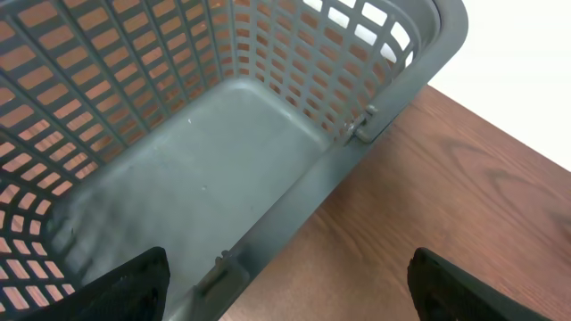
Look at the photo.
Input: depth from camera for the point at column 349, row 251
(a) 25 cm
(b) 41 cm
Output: b
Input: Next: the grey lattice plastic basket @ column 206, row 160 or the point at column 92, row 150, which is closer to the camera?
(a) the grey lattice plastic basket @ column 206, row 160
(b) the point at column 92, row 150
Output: b
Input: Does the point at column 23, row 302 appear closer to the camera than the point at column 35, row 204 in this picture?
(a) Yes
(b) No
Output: a
